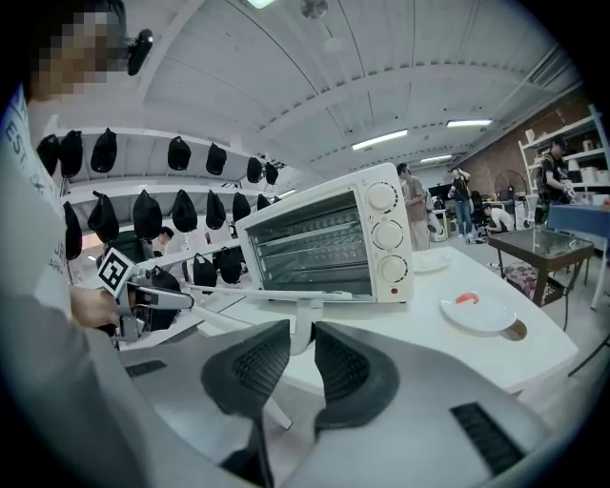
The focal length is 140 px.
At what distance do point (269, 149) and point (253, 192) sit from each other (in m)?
1.878

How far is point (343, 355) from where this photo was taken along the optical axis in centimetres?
7.2

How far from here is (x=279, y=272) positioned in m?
0.502

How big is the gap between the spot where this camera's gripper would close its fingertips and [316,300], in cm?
2.1

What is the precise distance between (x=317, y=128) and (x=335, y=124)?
37.8 cm

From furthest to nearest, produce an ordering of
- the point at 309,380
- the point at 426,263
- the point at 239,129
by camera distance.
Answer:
the point at 239,129 → the point at 426,263 → the point at 309,380

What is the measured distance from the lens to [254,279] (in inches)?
16.80

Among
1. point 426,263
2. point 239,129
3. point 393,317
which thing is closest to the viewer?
point 393,317

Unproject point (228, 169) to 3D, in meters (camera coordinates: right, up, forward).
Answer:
(-0.836, 0.882, 1.366)

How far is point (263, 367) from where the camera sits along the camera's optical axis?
7.1 cm

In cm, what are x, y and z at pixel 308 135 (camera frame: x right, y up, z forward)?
(9.5, 240.4, 259.7)

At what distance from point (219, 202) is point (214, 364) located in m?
1.097

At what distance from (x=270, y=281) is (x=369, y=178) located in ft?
1.301

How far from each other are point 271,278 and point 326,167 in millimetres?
4937

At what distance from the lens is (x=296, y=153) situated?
3.298 meters

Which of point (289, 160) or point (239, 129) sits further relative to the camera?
point (289, 160)

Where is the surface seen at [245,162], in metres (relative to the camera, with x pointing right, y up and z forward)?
(-0.628, 0.928, 1.348)

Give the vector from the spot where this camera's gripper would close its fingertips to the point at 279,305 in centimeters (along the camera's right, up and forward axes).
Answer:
(-6.5, -11.5, 30.1)

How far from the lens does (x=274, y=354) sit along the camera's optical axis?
0.083 metres

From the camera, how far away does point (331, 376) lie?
7.8 centimetres

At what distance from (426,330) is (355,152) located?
188.05 inches

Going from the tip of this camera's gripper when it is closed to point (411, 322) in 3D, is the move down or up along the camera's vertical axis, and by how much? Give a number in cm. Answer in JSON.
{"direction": "down", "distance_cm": 7.7}

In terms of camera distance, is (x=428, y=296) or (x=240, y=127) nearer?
(x=428, y=296)

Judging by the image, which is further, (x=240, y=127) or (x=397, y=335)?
(x=240, y=127)

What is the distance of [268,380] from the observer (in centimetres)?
7.2

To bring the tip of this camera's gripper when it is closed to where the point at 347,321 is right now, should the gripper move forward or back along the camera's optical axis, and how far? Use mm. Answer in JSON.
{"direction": "forward", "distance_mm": 158}

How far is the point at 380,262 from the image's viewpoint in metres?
0.236
